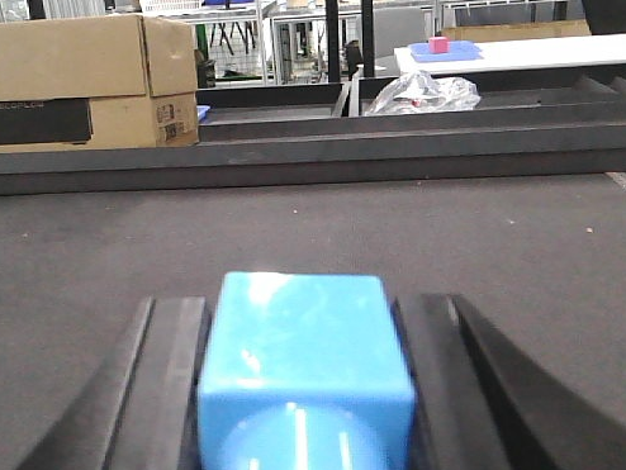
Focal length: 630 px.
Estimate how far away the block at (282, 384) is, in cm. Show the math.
True size ≈ 2.9 cm
Opposite edges: (198, 384), (415, 384)
Size in pixels = 415 - 198 = 217 px
Depth = focal length * true size / size in pixels = 630 * 2.9 / 217 = 8.4 cm
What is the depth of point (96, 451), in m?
0.076
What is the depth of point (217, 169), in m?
1.022
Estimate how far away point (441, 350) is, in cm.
9.4
